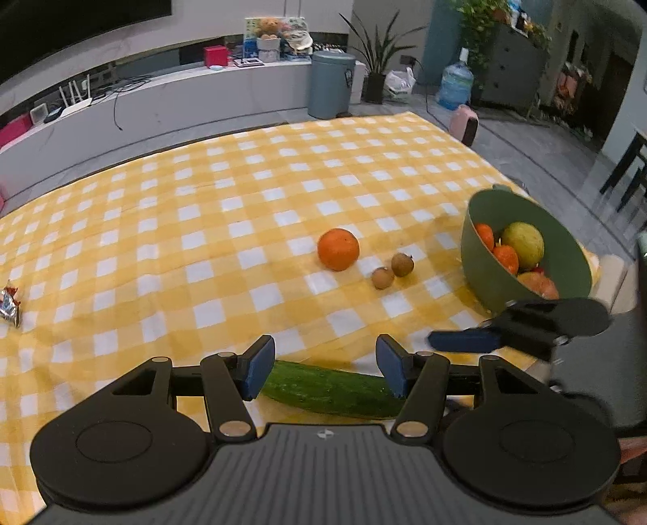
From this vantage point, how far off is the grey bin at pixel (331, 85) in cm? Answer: 146.1 cm from the camera.
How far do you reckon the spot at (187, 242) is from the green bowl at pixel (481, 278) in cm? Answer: Best guess: 35.1 cm.
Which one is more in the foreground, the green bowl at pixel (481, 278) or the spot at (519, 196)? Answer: The green bowl at pixel (481, 278) is closer to the camera.
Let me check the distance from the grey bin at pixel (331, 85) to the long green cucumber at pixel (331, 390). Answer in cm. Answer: Roughly 166.9 cm in a straight line.
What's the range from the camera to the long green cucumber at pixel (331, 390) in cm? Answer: About 22.0 cm.
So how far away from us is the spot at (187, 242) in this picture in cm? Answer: Somewhere near 35.0 cm.
